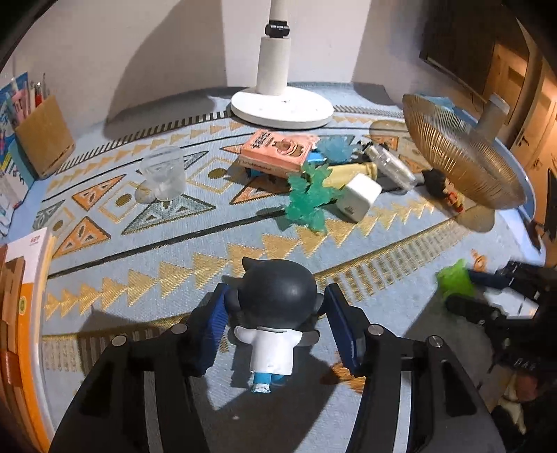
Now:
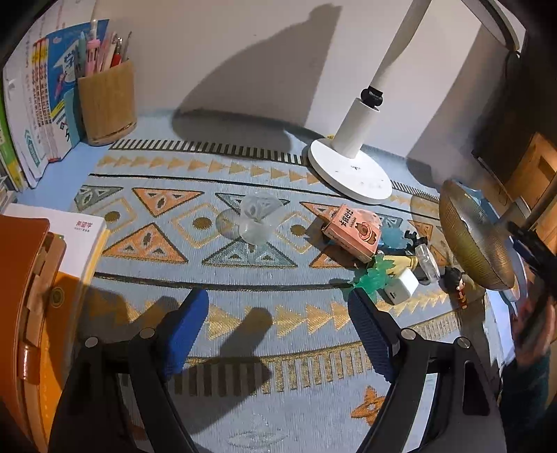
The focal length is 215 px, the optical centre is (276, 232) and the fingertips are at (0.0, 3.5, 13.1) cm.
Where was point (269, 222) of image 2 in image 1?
[186, 176]
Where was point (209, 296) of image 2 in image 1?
[127, 262]
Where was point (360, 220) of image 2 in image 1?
[281, 138]
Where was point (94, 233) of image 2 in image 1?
[41, 242]
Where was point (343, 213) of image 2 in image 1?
[257, 137]
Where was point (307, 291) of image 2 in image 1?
[229, 230]
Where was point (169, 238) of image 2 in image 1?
[97, 223]
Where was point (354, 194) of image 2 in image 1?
[284, 124]
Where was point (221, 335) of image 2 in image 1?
[139, 299]
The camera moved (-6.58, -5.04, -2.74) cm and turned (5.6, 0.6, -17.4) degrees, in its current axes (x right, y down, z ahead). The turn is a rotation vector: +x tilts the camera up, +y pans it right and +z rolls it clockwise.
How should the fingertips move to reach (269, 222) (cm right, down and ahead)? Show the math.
In image 1: (186, 176)
Lens distortion: too large to triangulate
Depth by eye ≈ 22.5 cm
Right of the camera = (x - centre x) · depth / focal length = (269 - 276) · 22.5 / 215 = -0.7 cm
Down from the camera = (y - centre y) · depth / focal length = (222 - 232) · 22.5 / 215 = -1.0 cm
Offset = (right, down, depth) - fingertips = (-0.7, -1.0, 22.5) - (0.0, 3.5, 13.1) = (-0.7, -4.5, 9.4) cm
Between the fingers? no
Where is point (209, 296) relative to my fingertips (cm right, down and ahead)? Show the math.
In image 1: (127, 262)
Lens distortion: too large to triangulate
Depth by eye ≈ 16.1 cm
Right of the camera ≈ -5.3 cm
Down from the camera ≈ 5.1 cm
Offset = (right, down, depth) - fingertips = (-5.3, 5.1, 16.1) - (0.0, 3.5, 13.1) = (-5.3, 1.6, 3.0) cm
Between the fingers? no
